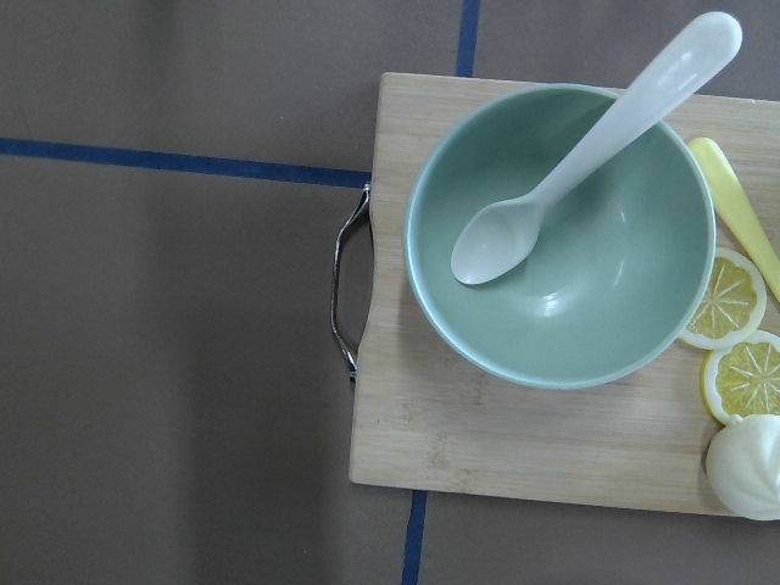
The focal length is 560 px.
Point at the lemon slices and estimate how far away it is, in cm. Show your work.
Pixel: (729, 300)
Endpoints: (711, 349), (750, 262)
Size in pixels = sqrt((750 - 711)^2 + (349 - 262)^2) = 95 px
Physical size ≈ 5.4 cm
Distance from the camera = focal length * physical size / size in pixels = 560 * 5.4 / 95 = 31.8 cm
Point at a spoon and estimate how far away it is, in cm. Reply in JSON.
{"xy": [584, 157], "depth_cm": 25.4}
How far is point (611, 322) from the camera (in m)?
0.28
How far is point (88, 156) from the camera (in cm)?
34.1
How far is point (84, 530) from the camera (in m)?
0.35
